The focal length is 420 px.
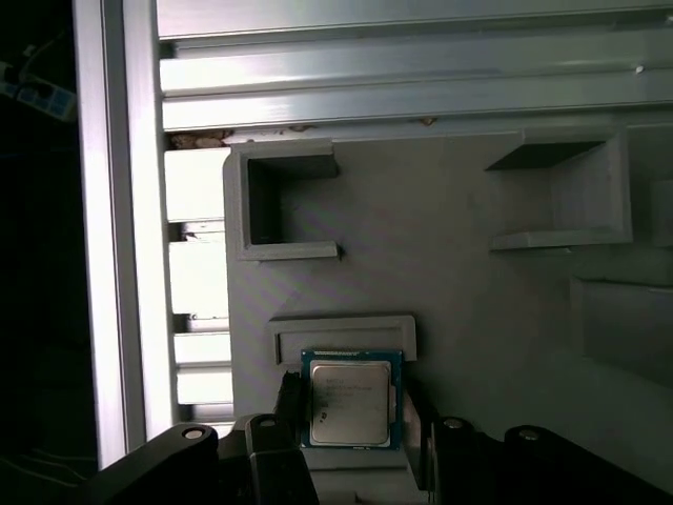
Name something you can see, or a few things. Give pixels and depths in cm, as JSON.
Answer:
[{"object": "cpu", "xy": [352, 396], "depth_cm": 15.5}, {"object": "grey fixture plate", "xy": [463, 264], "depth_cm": 17.1}]

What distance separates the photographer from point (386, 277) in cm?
17.2

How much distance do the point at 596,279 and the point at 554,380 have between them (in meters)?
0.045

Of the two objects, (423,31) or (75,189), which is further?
(75,189)

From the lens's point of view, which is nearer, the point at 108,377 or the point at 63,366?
the point at 108,377

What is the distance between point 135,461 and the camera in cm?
9.1

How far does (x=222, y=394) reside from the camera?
0.183 m

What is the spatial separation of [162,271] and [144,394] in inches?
2.17

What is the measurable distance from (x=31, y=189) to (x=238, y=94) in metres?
1.103

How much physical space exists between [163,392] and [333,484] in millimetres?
84

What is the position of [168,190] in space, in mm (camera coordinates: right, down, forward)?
(-73, -31, 182)

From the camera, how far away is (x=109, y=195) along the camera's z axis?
0.182 metres

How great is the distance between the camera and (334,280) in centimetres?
17.3

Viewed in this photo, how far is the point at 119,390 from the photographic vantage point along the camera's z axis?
18.2 cm

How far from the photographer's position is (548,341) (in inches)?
6.71

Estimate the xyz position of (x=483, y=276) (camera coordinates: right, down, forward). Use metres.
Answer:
(0.061, 0.006, 0.171)

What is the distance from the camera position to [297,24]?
18.0 cm
